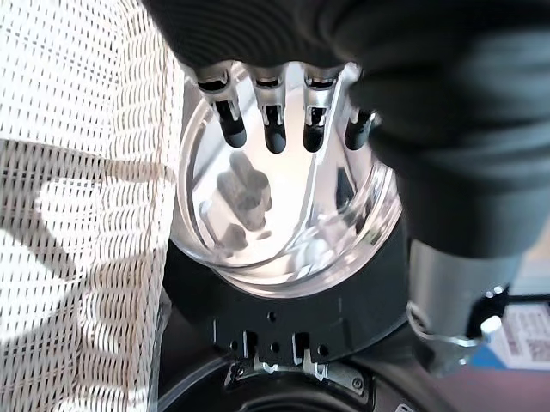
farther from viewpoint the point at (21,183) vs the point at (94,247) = point at (94,247)
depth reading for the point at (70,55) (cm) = 22.2
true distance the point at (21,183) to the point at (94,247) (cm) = 6.9
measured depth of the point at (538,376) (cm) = 20.5
